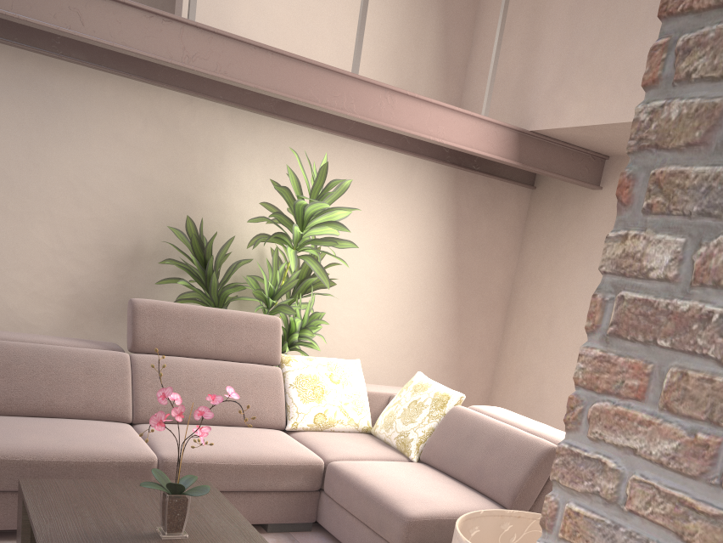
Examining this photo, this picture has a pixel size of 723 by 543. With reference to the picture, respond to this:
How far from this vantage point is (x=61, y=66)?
4.57 m

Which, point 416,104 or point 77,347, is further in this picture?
point 416,104

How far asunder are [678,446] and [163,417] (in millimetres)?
1746

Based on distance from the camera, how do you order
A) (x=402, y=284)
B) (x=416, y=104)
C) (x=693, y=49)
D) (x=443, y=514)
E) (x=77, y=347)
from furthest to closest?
1. (x=402, y=284)
2. (x=416, y=104)
3. (x=77, y=347)
4. (x=443, y=514)
5. (x=693, y=49)

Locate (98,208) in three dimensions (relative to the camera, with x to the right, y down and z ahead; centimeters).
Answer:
(-147, -32, 468)

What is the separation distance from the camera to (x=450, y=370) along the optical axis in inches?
231

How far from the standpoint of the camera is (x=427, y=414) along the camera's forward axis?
3.94 m

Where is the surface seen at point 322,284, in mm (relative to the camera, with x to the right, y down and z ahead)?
(-238, 83, 4943)

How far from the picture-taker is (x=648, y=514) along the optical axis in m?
0.94

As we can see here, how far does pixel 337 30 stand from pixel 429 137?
1.06m

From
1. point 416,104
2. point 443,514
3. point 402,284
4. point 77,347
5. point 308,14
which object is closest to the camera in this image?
point 443,514

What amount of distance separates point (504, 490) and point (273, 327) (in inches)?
63.1

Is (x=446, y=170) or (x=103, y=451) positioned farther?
(x=446, y=170)

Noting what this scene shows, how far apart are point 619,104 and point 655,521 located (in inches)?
151

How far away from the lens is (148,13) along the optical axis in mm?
4062

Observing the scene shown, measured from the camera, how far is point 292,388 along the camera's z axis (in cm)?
413

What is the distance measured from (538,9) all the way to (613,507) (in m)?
4.65

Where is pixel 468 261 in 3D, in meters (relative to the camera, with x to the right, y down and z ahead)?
(0.79, -0.07, 5.85)

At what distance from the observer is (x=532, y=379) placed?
18.5ft

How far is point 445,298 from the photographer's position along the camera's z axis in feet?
19.0

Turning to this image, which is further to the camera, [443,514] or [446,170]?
[446,170]

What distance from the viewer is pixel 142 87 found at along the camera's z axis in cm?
476

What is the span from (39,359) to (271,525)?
4.20ft
